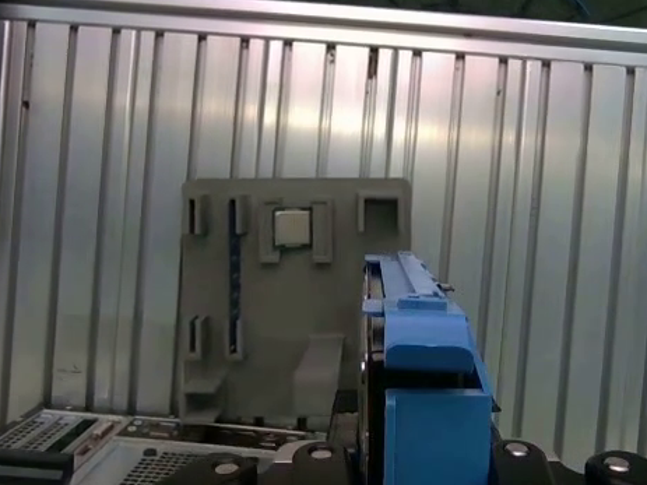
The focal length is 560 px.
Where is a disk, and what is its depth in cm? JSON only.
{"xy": [418, 376], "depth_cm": 11.8}
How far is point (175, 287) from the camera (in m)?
0.512
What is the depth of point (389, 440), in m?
0.110
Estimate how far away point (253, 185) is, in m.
0.503
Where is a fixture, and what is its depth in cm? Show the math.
Pixel: (292, 278)
Endpoints: (288, 424), (297, 180)
Size in pixels = √((297 - 288)² + (424 - 180)²) = 244 px
Physical size ≈ 22.5 cm
Distance = focal length · physical size / size in pixels = 560 · 22.5 / 244 = 51.6 cm
